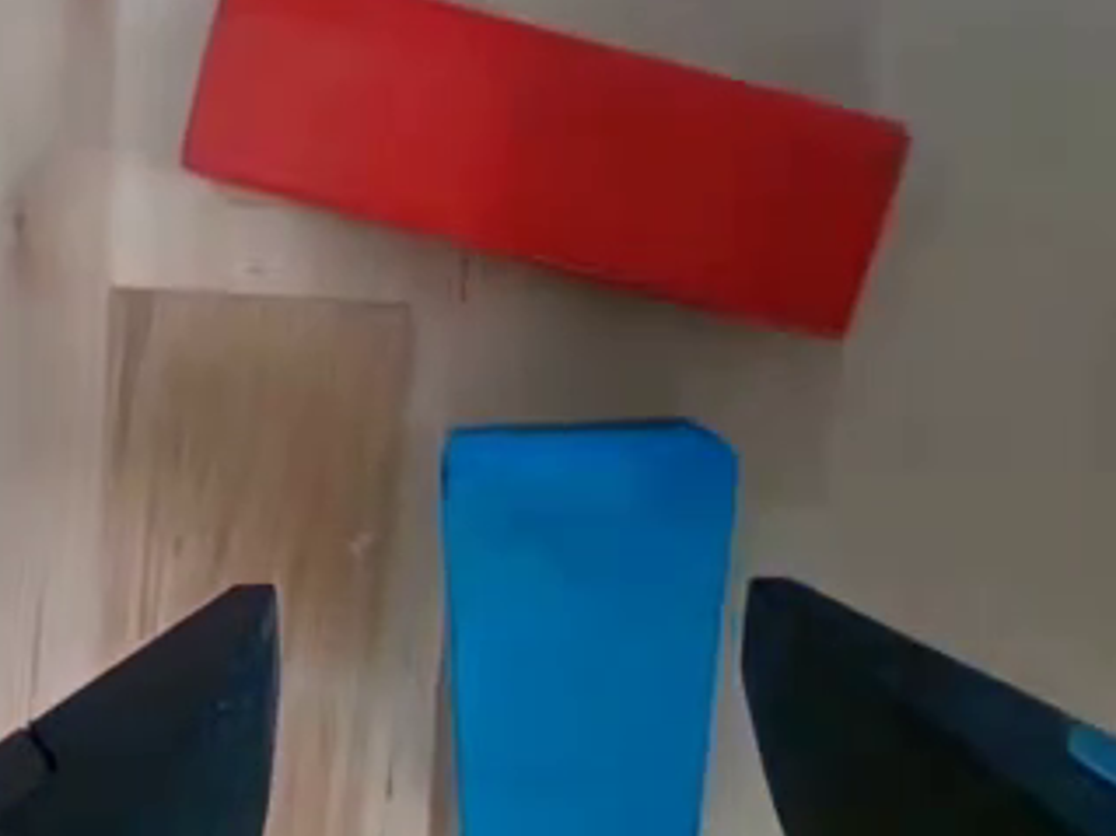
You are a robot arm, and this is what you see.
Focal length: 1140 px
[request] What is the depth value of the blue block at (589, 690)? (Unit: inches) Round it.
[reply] 5 inches
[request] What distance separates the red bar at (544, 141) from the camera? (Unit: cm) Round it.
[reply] 12 centimeters
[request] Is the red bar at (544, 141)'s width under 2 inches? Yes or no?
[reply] yes
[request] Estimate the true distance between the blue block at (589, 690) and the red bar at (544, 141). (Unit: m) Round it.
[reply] 0.06 meters
